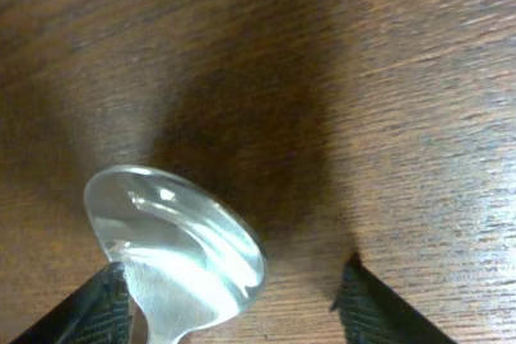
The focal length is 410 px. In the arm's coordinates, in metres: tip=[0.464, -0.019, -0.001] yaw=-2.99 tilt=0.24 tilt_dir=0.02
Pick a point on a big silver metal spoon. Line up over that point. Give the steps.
Big silver metal spoon: at (186, 249)
Where the gripper would land: (235, 271)
Error right in the image ≈ -0.012 m
Error up in the image ≈ 0.005 m
Image right, in the arm's axes = (cos(yaw), sin(yaw)) = (cos(-2.99), sin(-2.99)) = (-0.989, -0.151)
Image up, in the arm's axes = (-sin(yaw), cos(yaw)) = (0.151, -0.989)
Move = error right × image right + error up × image up = -0.012 × (-0.989, -0.151) + 0.005 × (0.151, -0.989) = (0.013, -0.003) m
Goal = tip + move = (0.464, -0.019) + (0.013, -0.003) = (0.477, -0.022) m
Length of the move = √(0.013² + (-0.003)²) = 0.013 m
Lined up before the move (within 0.02 m)? 0.013 < 0.02, so yes
